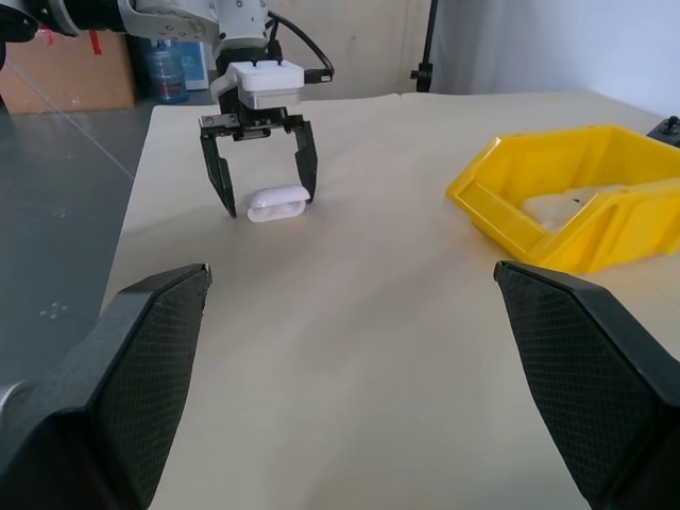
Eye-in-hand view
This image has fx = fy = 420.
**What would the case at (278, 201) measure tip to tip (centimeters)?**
Best guess, 5.9 cm.

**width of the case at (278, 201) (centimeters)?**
The case at (278, 201): about 3.0 cm.

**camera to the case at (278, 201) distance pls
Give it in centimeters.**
Approximately 38.9 cm.

